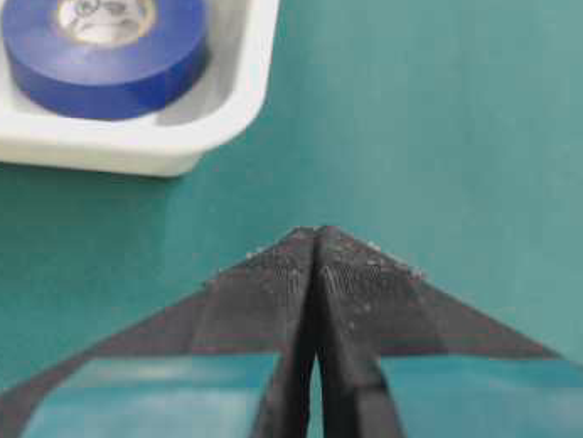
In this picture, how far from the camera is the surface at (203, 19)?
30.4 centimetres.
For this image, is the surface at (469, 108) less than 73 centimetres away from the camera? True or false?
True.
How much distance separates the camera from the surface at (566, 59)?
33.1 centimetres.
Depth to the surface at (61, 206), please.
27.7 centimetres.
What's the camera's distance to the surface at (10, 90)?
30.1 centimetres.
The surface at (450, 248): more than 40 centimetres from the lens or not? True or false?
False.
